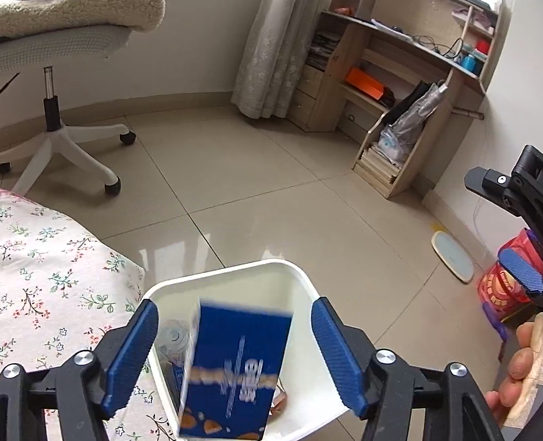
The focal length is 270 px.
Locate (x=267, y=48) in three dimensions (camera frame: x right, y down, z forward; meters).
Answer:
(0.009, -0.792, 1.073)

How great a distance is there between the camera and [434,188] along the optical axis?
1247mm

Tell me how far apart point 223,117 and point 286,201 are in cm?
68.2

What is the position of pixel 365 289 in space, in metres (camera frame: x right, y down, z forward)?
(0.285, 0.201, 0.761)

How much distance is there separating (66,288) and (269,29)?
1.25 m

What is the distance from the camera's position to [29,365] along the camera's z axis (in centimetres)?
16.4

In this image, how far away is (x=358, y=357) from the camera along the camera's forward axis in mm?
76

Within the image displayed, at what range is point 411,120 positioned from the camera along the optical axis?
0.97m

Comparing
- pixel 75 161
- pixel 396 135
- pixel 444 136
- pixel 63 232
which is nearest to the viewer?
pixel 63 232

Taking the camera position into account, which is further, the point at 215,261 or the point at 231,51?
the point at 231,51

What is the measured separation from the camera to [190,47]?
1.11 m

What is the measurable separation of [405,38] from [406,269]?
0.93 m

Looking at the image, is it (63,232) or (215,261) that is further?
(215,261)

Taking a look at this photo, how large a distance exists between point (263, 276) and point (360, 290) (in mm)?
482

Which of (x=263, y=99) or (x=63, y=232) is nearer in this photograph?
(x=63, y=232)

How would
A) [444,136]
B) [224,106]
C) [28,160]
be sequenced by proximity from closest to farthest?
1. [28,160]
2. [444,136]
3. [224,106]

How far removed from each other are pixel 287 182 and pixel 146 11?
30.68 inches

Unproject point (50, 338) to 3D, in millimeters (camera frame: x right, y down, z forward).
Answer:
(-234, 126, 197)

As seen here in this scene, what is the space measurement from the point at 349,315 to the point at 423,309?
0.32 meters

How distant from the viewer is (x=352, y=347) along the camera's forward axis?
81 mm

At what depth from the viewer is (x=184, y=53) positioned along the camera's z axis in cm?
111.8

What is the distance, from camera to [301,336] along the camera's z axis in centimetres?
38.0

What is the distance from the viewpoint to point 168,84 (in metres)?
1.18
